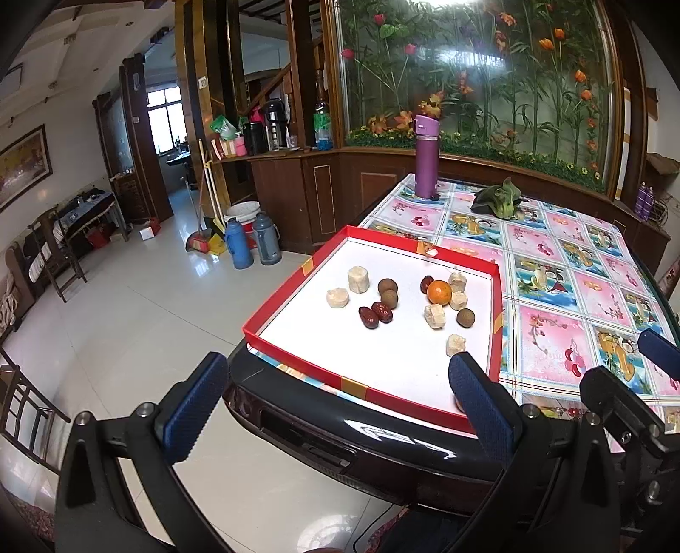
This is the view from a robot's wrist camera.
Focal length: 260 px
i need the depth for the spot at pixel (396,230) About 49.3 centimeters from the camera.
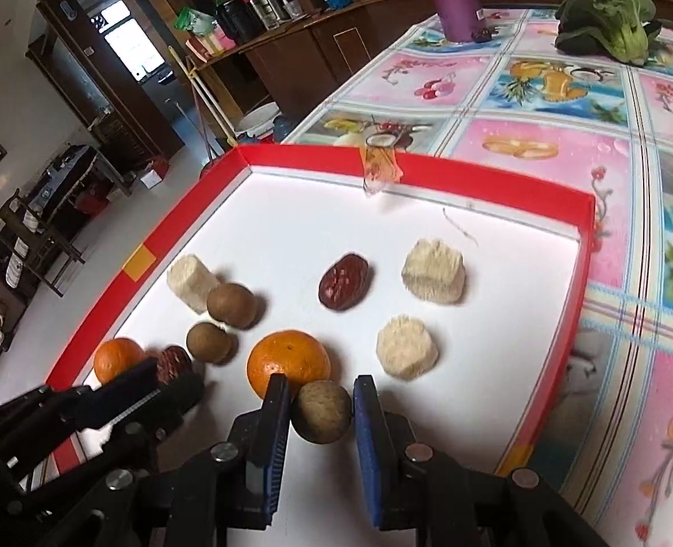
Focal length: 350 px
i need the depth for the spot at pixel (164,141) About 307.2 centimeters from the camera.
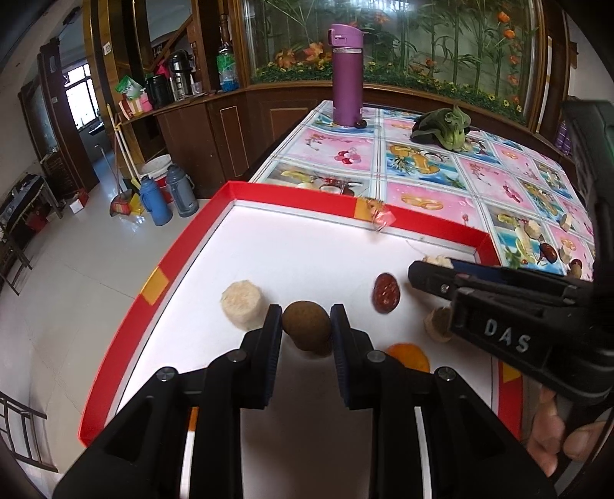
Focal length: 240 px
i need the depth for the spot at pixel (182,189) About 131.9 centimeters from the camera.
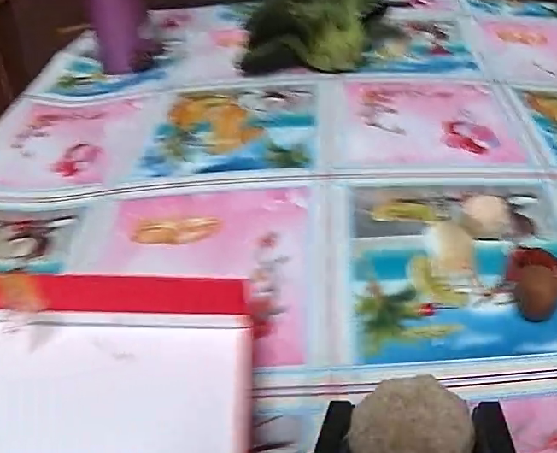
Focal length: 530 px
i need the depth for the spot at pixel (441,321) About 22.8 centimeters from the camera.
